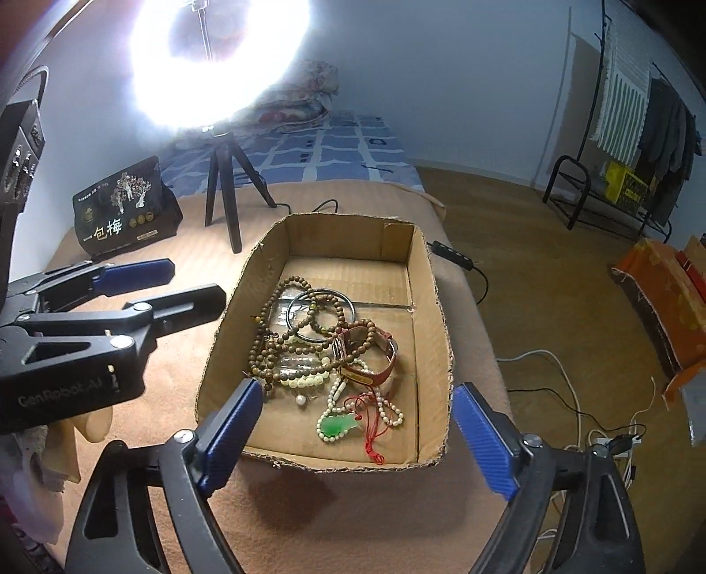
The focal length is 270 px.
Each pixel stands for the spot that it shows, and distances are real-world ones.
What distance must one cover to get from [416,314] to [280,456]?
0.190 meters

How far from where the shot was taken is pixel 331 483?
0.183 m

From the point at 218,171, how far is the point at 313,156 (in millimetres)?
412

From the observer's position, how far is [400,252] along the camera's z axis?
33.4 cm

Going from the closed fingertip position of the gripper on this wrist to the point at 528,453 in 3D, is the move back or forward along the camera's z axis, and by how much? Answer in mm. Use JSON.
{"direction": "back", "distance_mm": 66}

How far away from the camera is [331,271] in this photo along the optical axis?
1.083ft

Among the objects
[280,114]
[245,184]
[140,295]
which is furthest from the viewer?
[280,114]

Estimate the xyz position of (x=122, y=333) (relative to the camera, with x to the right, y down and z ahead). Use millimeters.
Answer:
(-79, 9, 67)

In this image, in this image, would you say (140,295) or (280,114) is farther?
(280,114)

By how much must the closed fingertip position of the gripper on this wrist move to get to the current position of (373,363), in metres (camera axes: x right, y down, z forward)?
(0.016, 0.017, 0.123)

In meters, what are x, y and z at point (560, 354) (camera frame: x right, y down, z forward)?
(0.626, 0.146, 0.645)

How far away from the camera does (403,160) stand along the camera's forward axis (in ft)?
2.267

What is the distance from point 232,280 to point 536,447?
356 mm

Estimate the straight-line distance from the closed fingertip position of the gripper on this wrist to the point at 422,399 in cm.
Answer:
11.5

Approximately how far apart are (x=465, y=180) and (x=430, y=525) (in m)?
1.725

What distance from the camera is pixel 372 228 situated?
31.8 centimetres

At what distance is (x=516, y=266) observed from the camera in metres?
0.912

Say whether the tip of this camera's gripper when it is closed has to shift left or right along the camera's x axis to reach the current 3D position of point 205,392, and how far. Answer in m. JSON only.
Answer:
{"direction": "left", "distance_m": 0.111}

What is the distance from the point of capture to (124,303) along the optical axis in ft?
0.971

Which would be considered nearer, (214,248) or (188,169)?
(214,248)

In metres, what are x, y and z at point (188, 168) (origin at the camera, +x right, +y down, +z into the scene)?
(-0.557, -0.462, 0.695)

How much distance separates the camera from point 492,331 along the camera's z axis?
706mm

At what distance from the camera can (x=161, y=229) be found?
38.7 centimetres

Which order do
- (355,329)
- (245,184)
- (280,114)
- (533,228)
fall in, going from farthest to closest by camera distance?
(533,228), (280,114), (245,184), (355,329)

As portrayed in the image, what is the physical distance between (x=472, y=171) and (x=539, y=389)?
1.514 m

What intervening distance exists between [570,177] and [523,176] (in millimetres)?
404

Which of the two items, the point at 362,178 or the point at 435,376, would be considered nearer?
the point at 435,376
